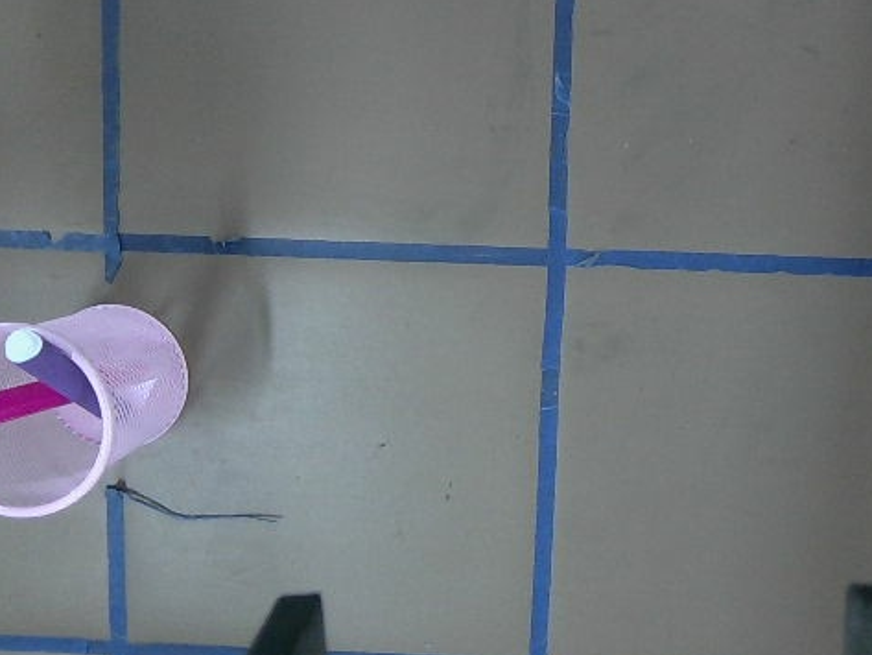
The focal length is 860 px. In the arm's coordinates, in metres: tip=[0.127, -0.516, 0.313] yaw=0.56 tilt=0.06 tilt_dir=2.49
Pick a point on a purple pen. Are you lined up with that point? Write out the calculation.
Purple pen: at (26, 349)
Where the gripper would land: (552, 372)
Offset right in the image ≈ -0.225 m
Offset up in the image ≈ 0.030 m
Image right, in the arm's axes = (cos(yaw), sin(yaw)) = (cos(0.56), sin(0.56)) = (0.847, 0.531)
Image up, in the arm's axes = (-sin(yaw), cos(yaw)) = (-0.531, 0.847)
Move = offset right × image right + offset up × image up = -0.225 × (0.847, 0.531) + 0.030 × (-0.531, 0.847) = (-0.207, -0.094) m
Target = tip + move = (0.127, -0.516) + (-0.207, -0.094) = (-0.080, -0.610) m
Length of the move = √((-0.207)² + (-0.094)²) = 0.227 m
Lined up (within 0.02 m)? 0.227 ≥ 0.02, so no
